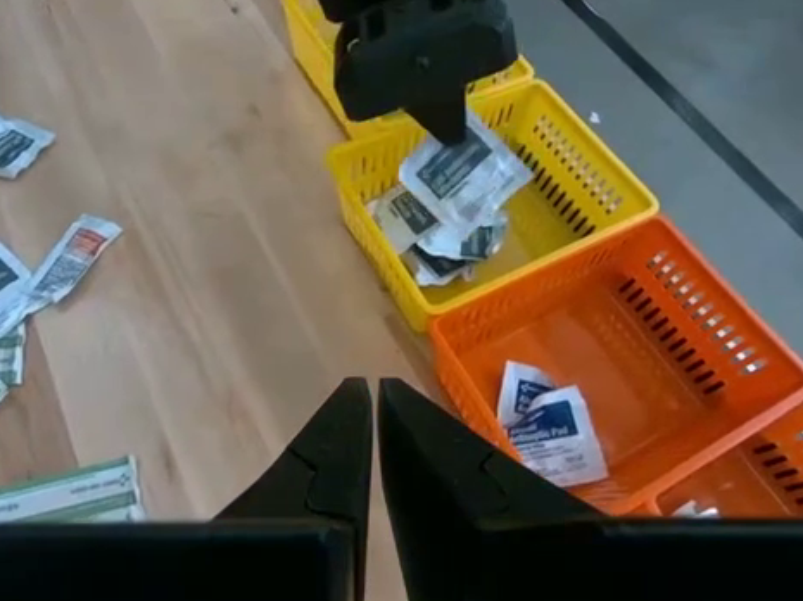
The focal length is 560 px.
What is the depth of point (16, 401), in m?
0.29
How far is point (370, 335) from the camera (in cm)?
32.1
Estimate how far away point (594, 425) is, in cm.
30.1
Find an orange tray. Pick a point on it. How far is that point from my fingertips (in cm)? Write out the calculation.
Where the fingertips would meet: pixel (382, 398), depth ≈ 10.9 cm
Orange tray: pixel (629, 320), depth ≈ 33.1 cm
Forward = object depth - fingertip depth = 33.1 - 10.9 = 22.2 cm
Right of the fingertips ≈ 16.8 cm
Down from the fingertips ≈ -0.8 cm
Distance = √(forward² + right² + down²) = √(22.2² + 16.8² + (-0.8)²) = 27.9 cm
